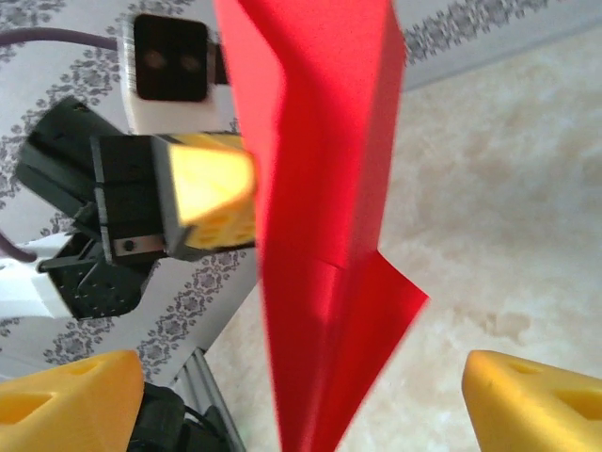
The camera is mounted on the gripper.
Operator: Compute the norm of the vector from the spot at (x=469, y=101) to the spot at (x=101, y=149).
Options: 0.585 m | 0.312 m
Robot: 0.585 m
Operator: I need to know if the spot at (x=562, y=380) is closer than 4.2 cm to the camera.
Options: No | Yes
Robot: No
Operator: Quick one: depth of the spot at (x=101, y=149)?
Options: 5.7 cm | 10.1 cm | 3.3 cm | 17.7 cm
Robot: 17.7 cm
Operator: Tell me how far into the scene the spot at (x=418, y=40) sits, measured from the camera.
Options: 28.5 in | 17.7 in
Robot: 28.5 in
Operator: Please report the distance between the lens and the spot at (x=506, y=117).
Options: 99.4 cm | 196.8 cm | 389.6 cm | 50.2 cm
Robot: 50.2 cm
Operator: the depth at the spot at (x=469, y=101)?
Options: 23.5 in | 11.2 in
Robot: 23.5 in
